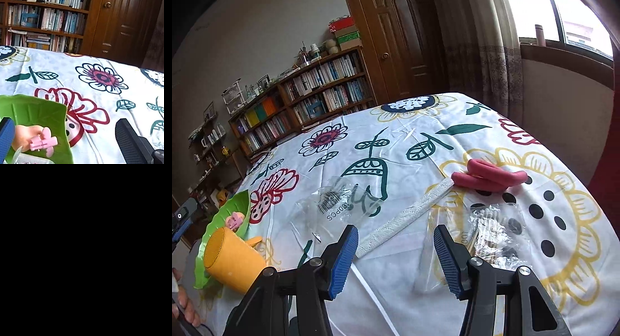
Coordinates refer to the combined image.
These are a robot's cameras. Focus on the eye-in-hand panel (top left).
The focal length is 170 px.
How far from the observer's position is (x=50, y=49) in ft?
5.39

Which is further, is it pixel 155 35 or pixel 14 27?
pixel 155 35

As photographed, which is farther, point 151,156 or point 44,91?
point 44,91

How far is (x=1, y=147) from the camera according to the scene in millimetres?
82

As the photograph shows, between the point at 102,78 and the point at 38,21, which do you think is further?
the point at 38,21

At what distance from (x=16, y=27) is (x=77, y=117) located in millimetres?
1417

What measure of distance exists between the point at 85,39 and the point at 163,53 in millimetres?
842

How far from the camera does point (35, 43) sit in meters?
1.56

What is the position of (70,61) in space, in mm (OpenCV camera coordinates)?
(-34, -63, 513)

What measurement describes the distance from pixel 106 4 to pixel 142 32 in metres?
0.57

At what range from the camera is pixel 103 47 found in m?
1.86

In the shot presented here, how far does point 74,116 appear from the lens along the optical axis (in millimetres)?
304

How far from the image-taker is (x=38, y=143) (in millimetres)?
201

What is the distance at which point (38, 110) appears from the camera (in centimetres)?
25.9

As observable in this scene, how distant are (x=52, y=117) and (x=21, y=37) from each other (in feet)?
4.78

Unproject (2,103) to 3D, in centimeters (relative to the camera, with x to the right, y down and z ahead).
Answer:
(-12.4, 3.6, 23.8)

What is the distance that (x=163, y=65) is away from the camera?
1594mm
